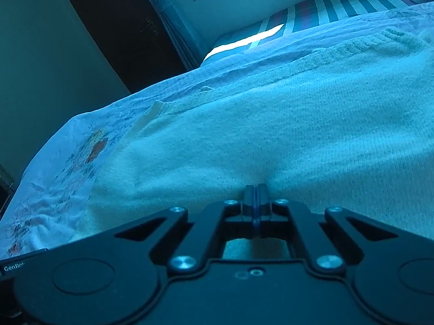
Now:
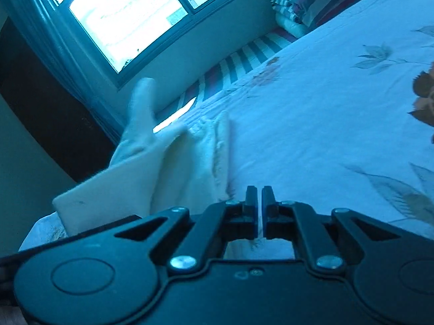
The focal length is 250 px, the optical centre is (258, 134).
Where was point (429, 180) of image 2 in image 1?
out of view
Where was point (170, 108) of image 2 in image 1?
[249, 29]
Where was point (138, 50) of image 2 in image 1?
out of view
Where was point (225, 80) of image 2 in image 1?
[321, 16]
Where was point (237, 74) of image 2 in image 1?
[337, 14]
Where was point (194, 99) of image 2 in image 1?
[281, 26]
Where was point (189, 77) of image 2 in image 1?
[277, 4]
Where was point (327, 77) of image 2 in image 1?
out of view
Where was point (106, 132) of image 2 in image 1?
[171, 39]
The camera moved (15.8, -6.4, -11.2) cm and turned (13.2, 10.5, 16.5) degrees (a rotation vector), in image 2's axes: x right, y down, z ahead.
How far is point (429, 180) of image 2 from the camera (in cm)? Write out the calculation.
Same point in image 1: out of view, so can't triangulate
Estimated depth ≈ 13.5 cm
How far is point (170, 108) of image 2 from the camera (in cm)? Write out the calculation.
Same point in image 1: (249, 29)
Lens distortion: too large to triangulate
Estimated depth ≈ 185.9 cm
